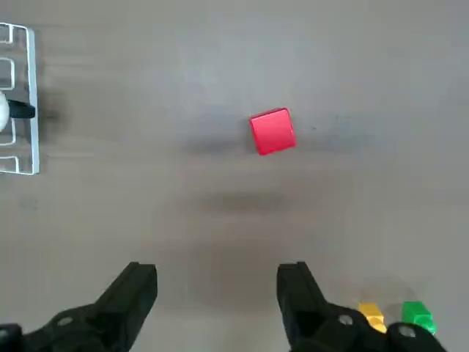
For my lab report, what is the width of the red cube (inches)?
1.9 inches
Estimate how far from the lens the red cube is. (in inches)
13.7 inches
